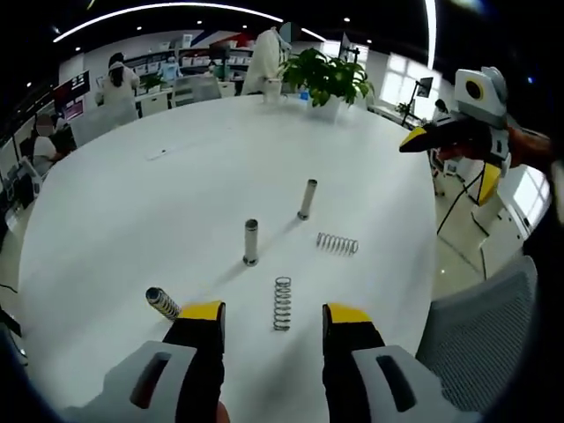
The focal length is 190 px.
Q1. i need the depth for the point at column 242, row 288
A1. 0.175 m.

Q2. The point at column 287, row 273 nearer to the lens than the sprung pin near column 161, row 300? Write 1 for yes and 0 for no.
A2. 0

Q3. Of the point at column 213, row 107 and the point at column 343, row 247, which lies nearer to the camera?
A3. The point at column 343, row 247.

